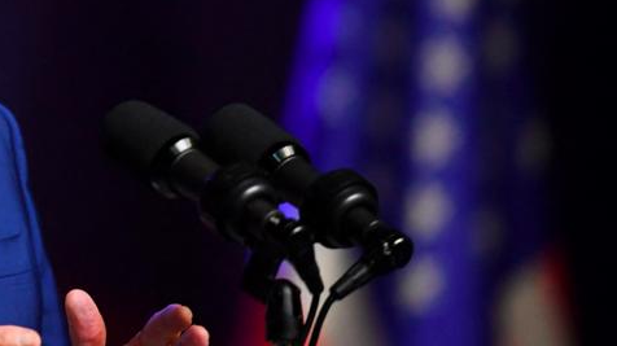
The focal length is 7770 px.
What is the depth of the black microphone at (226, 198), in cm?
472.7
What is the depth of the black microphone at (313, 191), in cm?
471.7
